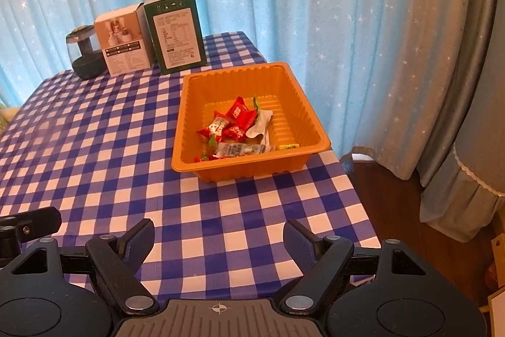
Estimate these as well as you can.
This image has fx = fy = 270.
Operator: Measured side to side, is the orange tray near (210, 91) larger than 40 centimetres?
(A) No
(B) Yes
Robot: A
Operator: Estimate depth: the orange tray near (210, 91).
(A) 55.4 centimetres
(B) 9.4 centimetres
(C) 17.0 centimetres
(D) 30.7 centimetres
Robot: A
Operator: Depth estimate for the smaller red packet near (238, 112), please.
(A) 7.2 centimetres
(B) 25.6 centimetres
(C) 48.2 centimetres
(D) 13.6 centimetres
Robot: C
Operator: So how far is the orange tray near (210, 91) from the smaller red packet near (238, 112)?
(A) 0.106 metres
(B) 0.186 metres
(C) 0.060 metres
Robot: A
